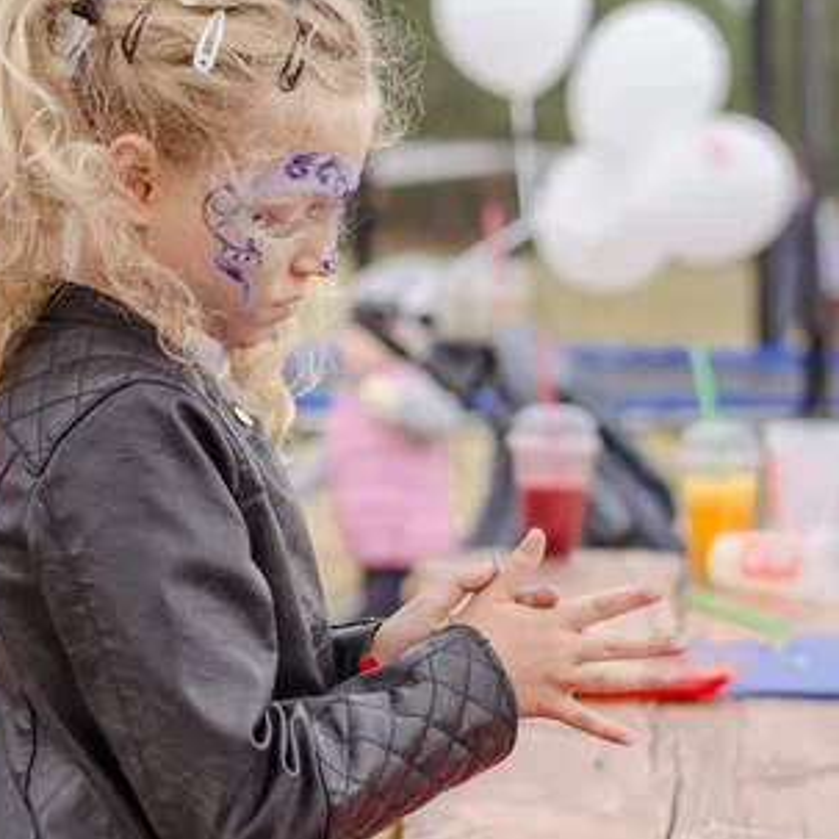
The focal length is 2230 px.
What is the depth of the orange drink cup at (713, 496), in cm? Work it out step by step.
Opposite edges: (698, 417), (704, 576)
Real size ~ 25.4 cm
Size in pixels = sqrt((704 - 698)**2 + (576 - 417)**2) = 159 px
Distance = focal length * real size / size in pixels = 2230 * 25.4 / 159 = 356.2 cm
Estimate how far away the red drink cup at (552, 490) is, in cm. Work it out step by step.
Opposite edges: (577, 407), (547, 558)
Real size ~ 25.1 cm
Size in pixels = sqrt((577 - 547)**2 + (558 - 407)**2) = 154 px
Distance = focal length * real size / size in pixels = 2230 * 25.1 / 154 = 363.5 cm
